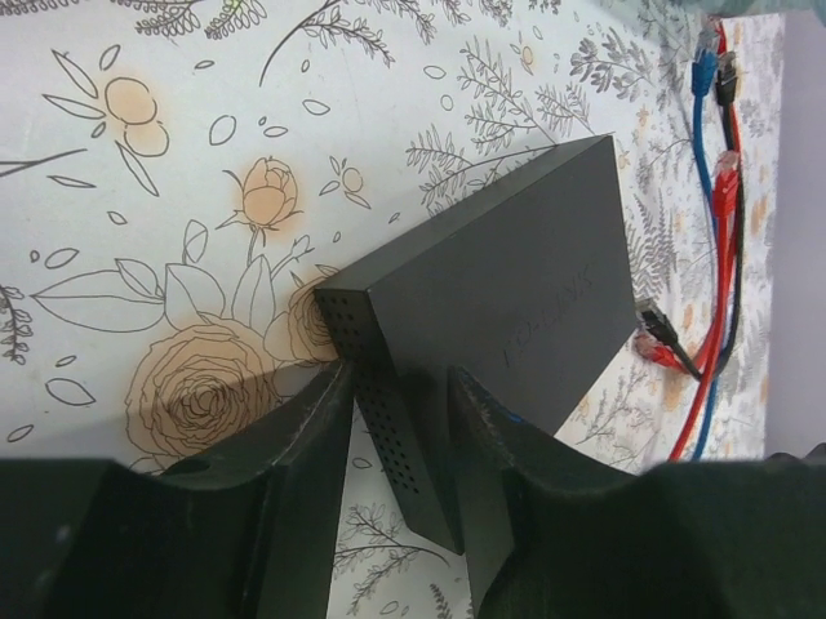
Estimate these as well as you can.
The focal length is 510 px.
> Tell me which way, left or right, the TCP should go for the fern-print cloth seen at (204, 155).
left
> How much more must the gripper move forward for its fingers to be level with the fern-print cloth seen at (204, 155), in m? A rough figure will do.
~0.03 m
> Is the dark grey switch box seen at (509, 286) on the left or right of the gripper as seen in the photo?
right
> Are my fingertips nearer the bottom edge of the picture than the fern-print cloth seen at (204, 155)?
yes
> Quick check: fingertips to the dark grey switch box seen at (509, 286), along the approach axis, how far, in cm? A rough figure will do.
~4 cm
